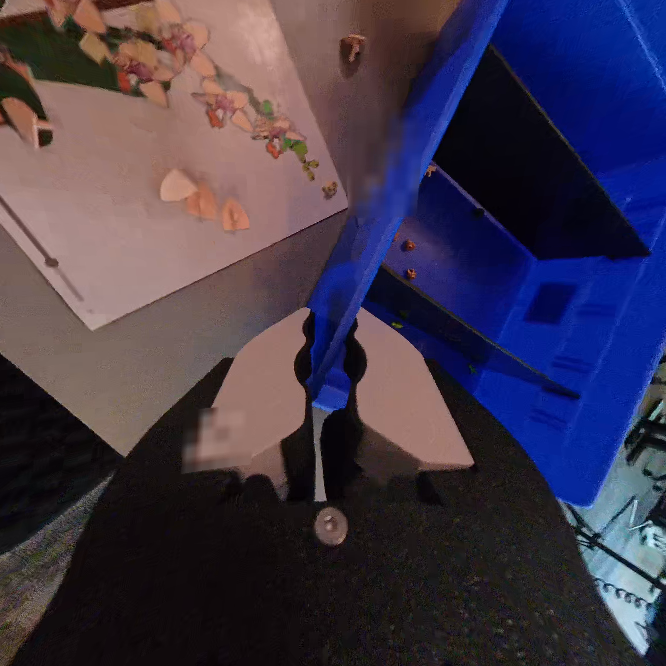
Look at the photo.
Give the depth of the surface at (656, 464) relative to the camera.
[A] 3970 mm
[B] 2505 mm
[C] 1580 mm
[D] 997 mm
B
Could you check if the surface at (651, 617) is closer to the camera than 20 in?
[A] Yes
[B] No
B
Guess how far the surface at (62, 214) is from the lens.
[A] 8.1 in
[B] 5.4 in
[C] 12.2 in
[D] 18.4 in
B
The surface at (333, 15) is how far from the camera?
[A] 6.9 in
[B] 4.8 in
A
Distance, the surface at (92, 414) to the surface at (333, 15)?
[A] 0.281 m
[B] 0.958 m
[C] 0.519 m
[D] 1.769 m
A
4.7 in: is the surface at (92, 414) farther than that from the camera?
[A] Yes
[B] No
A
